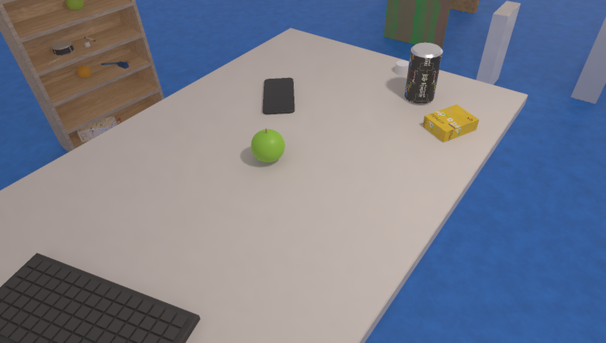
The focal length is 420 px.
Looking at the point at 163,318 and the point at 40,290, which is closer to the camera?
the point at 163,318

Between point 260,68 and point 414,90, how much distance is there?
0.414m

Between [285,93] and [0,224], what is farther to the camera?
[285,93]

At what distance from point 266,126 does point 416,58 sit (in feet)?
1.141

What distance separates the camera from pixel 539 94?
7.761ft

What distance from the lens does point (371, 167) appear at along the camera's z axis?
809mm

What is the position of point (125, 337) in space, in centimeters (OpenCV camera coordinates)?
(-23.2, 21.7, 55.4)

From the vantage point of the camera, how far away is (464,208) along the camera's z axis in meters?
1.751

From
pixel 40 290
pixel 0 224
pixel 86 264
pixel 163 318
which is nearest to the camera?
pixel 163 318

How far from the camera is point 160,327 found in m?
0.561

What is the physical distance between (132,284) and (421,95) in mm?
690

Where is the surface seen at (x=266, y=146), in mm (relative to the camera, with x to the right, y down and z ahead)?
(-67, -46, 790)

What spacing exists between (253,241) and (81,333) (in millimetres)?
266

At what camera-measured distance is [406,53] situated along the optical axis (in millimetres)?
2800

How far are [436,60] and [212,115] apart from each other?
503 mm

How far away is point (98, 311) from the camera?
58.6 cm

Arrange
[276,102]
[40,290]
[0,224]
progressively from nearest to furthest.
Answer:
[40,290], [0,224], [276,102]

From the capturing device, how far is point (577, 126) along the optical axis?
2133 millimetres

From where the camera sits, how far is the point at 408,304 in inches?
56.44

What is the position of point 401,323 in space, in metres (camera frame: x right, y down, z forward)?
(0.320, 0.495, 1.385)

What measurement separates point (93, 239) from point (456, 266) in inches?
49.31

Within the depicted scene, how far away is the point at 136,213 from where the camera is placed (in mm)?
743
